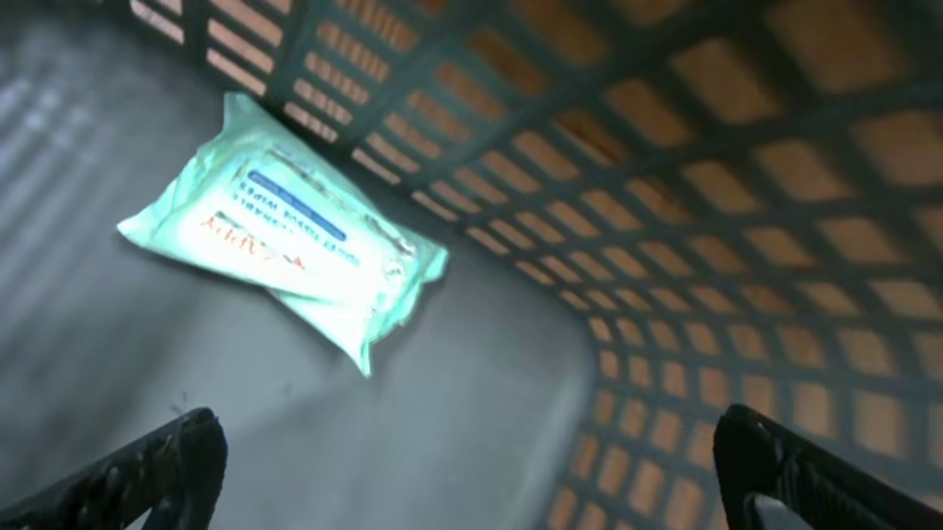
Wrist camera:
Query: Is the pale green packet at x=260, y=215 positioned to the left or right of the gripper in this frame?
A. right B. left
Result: B
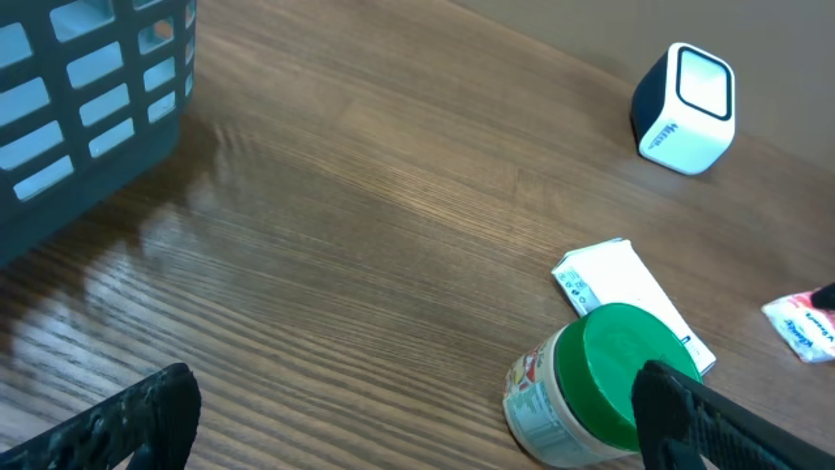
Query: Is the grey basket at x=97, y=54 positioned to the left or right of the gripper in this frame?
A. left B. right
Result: A
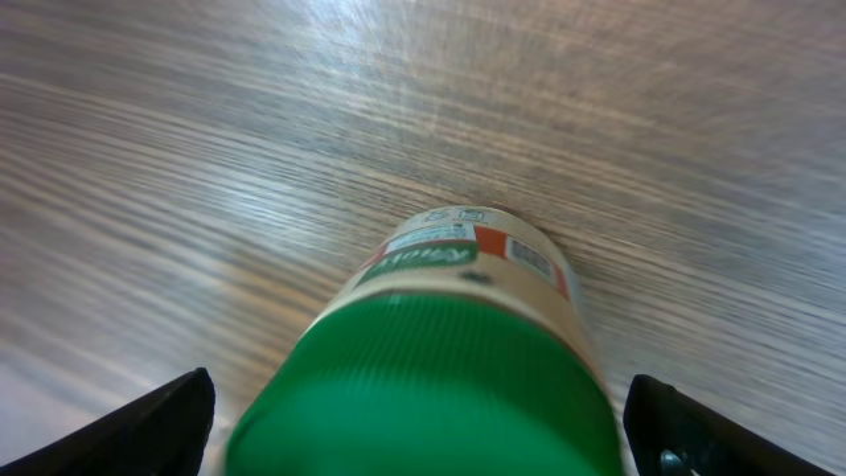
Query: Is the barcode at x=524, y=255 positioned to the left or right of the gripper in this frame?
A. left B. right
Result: B
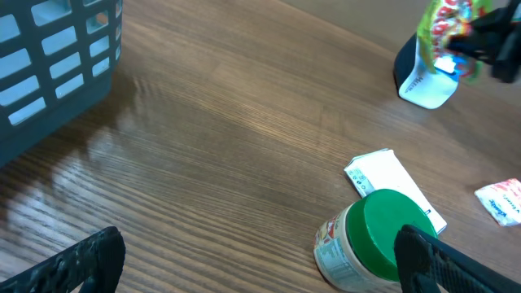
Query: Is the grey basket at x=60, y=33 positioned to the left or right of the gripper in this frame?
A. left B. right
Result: A
